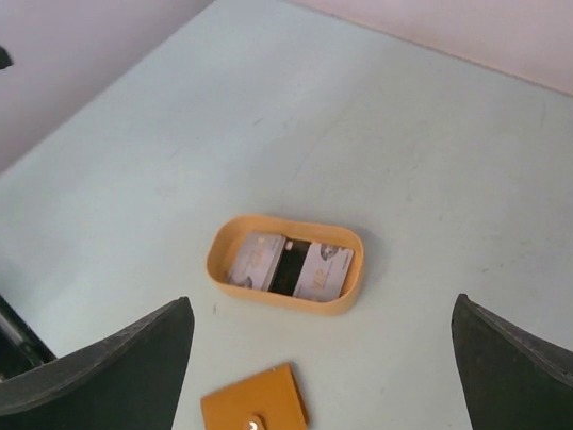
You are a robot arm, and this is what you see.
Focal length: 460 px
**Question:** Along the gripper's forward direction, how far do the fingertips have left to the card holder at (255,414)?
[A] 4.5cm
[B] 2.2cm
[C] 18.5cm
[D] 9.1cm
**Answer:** [D]

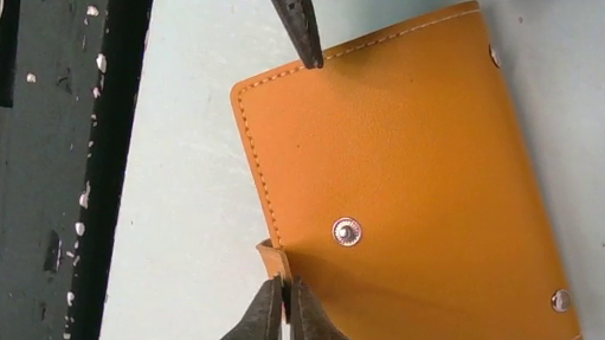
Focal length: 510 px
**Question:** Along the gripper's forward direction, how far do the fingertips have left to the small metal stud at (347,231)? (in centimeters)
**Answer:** 1.6cm.

